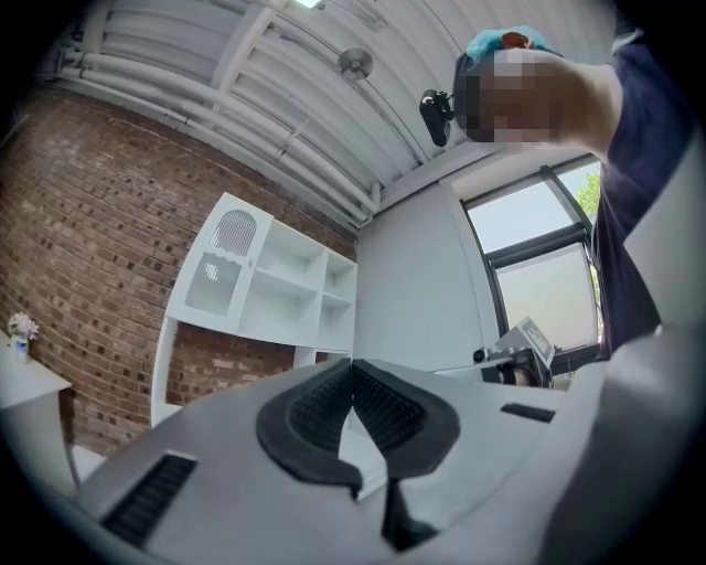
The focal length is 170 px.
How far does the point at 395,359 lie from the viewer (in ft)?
3.689

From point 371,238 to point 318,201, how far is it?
683mm

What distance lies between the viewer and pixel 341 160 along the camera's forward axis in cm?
144.4

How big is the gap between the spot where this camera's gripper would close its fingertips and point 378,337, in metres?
1.261

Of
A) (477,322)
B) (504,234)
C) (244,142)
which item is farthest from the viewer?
(504,234)

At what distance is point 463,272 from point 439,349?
0.534 meters

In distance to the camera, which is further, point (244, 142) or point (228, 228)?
point (244, 142)

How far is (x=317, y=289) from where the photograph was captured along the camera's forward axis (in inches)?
38.80

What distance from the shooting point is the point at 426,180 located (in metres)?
1.367

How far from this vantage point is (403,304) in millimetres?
1245

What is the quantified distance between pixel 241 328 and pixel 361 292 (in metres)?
1.073

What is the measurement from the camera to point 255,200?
112.4 centimetres

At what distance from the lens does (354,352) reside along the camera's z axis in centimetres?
140.1

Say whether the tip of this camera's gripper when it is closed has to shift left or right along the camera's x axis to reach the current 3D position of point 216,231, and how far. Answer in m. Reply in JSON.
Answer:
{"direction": "left", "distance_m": 0.639}

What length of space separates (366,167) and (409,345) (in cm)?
168.4

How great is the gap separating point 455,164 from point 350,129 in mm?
979

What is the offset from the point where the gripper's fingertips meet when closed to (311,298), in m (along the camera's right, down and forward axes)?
(-0.265, 0.051, 0.910)

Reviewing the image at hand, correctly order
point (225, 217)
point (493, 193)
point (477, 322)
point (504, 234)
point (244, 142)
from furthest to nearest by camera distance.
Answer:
point (493, 193) > point (504, 234) > point (244, 142) > point (477, 322) > point (225, 217)

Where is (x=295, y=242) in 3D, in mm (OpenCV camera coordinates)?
(-385, -267, 1064)

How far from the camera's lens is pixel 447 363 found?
34.53 inches

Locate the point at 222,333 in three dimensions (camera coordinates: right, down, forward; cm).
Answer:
(-74.8, 29.9, 78.9)

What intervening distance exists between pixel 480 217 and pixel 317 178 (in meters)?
1.534

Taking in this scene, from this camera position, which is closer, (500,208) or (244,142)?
(244,142)

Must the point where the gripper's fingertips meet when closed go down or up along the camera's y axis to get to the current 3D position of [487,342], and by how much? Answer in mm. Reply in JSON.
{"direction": "down", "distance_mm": 292}

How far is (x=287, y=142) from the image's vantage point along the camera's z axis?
0.938 meters

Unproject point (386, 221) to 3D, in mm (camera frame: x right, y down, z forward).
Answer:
(364, -650, 1698)

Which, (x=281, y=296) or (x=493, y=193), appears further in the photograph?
(x=493, y=193)
